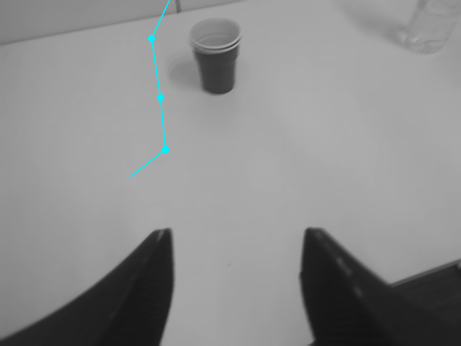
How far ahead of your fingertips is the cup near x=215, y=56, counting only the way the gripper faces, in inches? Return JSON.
{"answer_in": 15}
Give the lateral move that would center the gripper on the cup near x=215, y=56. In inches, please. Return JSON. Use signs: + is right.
{"right_in": -1}
